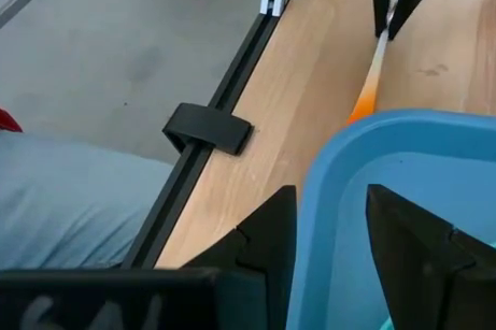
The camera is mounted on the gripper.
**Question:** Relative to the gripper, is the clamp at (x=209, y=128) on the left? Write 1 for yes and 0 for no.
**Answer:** 1

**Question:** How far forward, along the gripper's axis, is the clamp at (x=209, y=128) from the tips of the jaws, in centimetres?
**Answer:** ~12cm

